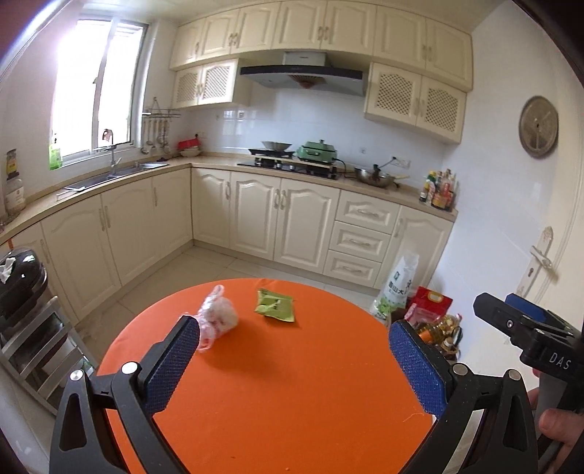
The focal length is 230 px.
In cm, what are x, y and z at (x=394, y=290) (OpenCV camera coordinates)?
(64.8, 22.4, 134.8)

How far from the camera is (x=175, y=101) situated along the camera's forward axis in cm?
177.8

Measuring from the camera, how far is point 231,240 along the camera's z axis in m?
1.997

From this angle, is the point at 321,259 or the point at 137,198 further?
the point at 321,259

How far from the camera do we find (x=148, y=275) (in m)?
1.541

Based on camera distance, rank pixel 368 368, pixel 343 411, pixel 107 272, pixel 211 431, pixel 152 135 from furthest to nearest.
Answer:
1. pixel 152 135
2. pixel 107 272
3. pixel 368 368
4. pixel 343 411
5. pixel 211 431

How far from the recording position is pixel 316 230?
1719mm

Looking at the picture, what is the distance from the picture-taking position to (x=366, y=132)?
1.759m

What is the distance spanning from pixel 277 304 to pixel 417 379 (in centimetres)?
37.2

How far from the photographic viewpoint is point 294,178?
1585 mm

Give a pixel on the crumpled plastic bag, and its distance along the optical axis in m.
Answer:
[217,315], 0.351 m

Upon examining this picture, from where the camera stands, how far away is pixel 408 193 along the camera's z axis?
154.7cm

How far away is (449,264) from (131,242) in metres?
2.131

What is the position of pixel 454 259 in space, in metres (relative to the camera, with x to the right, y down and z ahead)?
(0.956, 0.024, 1.110)

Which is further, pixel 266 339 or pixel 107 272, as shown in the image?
pixel 107 272

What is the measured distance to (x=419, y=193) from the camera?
1605 mm

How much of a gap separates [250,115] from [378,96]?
1265 mm

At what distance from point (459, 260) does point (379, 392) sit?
1.119m
